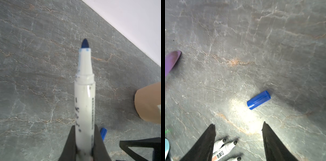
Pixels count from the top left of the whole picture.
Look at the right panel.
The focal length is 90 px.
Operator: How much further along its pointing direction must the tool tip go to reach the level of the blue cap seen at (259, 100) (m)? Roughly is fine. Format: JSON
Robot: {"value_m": 0.04}
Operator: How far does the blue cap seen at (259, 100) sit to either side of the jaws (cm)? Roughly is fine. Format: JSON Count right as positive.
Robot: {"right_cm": 3}
